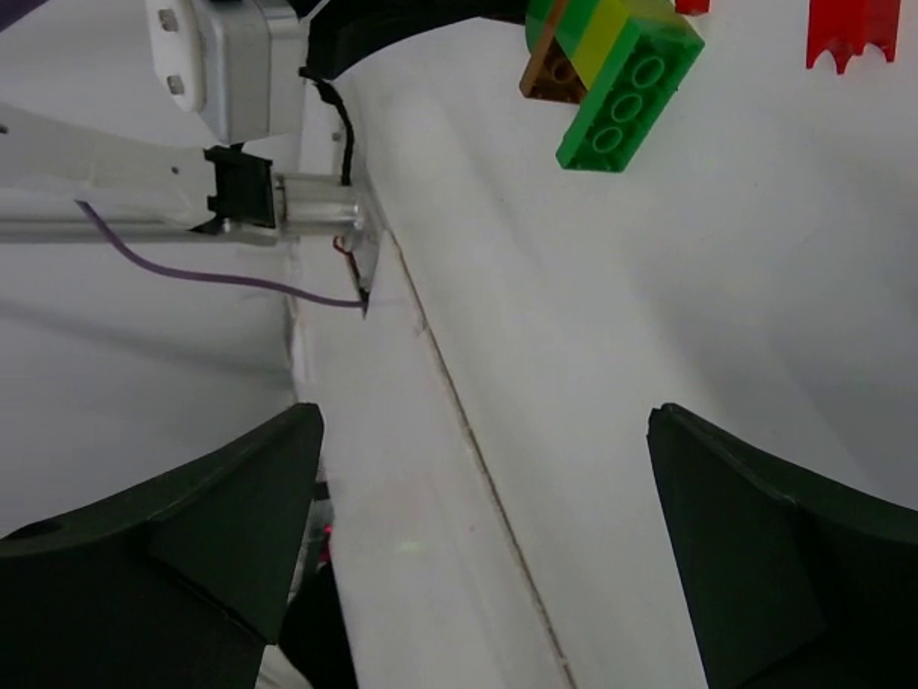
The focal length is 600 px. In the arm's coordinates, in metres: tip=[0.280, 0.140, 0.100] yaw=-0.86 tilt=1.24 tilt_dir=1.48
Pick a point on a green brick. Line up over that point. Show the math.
Green brick: pixel (653, 55)
Where the gripper would land: (782, 379)
Gap right in the image ~ -0.040 m
Gap up in the image ~ 0.115 m
Image right, in the arm's axes = (cos(yaw), sin(yaw)) = (cos(-0.86), sin(-0.86)) = (0.652, -0.758)
Image up, in the arm's axes = (-sin(yaw), cos(yaw)) = (0.758, 0.652)
Move = gap right * image right + gap up * image up = -0.040 * (0.652, -0.758) + 0.115 * (0.758, 0.652) = (0.061, 0.105) m
New position = tip + move = (0.280, 0.140) + (0.061, 0.105) = (0.341, 0.245) m
Distance to move = sqrt(0.061**2 + 0.105**2) = 0.121 m
Lined up to begin with (within 0.02 m)? 0.121 >= 0.02, so no
